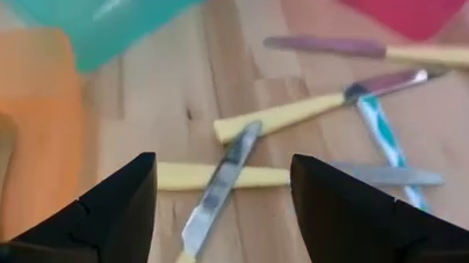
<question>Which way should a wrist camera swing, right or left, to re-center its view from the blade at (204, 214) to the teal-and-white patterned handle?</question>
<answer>right</answer>
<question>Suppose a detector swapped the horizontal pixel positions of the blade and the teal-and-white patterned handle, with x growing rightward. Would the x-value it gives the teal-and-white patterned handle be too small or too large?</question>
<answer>too small</answer>
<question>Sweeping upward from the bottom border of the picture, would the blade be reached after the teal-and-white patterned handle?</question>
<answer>no</answer>
